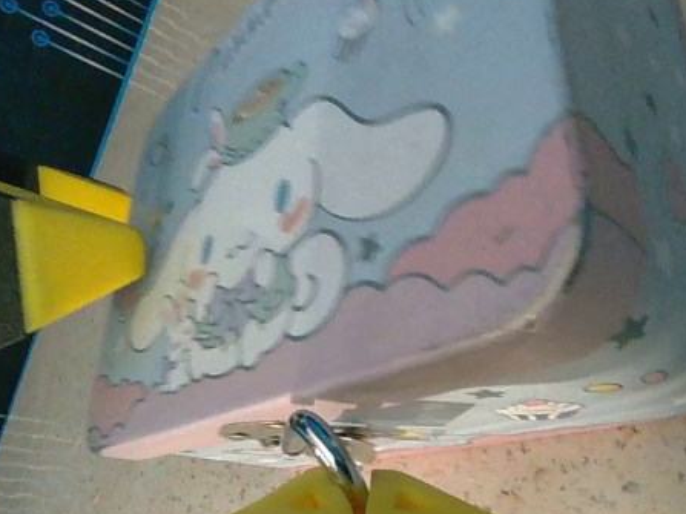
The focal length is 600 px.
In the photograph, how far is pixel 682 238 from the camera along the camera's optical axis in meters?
0.092

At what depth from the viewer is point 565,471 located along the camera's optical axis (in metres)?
0.139

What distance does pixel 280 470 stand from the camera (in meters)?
0.228

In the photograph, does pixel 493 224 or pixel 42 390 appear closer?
pixel 493 224

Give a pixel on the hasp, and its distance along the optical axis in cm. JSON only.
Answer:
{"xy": [257, 433], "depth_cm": 13.2}

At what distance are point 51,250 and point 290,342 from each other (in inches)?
3.37

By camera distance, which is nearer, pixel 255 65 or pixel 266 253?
pixel 266 253

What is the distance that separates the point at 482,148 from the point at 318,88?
57mm

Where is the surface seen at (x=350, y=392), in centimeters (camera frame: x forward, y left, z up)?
(9.7, -0.1, -2.2)

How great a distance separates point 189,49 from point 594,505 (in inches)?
19.22

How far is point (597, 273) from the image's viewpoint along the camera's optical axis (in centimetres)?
7.3

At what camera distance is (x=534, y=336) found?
75 mm

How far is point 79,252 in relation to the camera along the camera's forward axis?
166 millimetres

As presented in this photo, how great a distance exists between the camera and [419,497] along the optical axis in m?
0.080

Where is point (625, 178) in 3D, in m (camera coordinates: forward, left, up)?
(0.082, -0.039, 0.011)

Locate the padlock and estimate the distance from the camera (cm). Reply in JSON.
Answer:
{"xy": [315, 439], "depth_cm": 9.2}

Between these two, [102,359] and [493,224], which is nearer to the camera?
[493,224]

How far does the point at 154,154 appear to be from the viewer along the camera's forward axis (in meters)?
0.216

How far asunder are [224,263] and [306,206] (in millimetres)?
32
